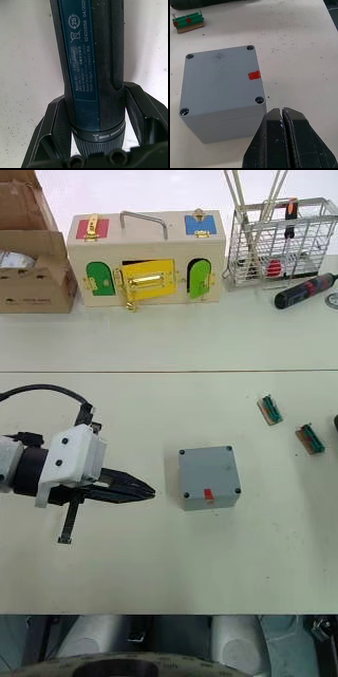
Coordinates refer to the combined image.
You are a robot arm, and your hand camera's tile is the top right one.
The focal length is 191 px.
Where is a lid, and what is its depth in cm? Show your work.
Pixel: (220, 77)
Endpoints: (182, 86), (260, 74)
Apparent size = √((260 − 182)² + (86 − 74)²) = 79 px
Real size ≈ 7.0 cm
Depth = focal length × real size ÷ apparent size = 191 × 7.0 ÷ 79 = 16.9 cm
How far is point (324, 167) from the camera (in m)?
0.062
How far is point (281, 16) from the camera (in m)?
0.318
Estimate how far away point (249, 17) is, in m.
0.318
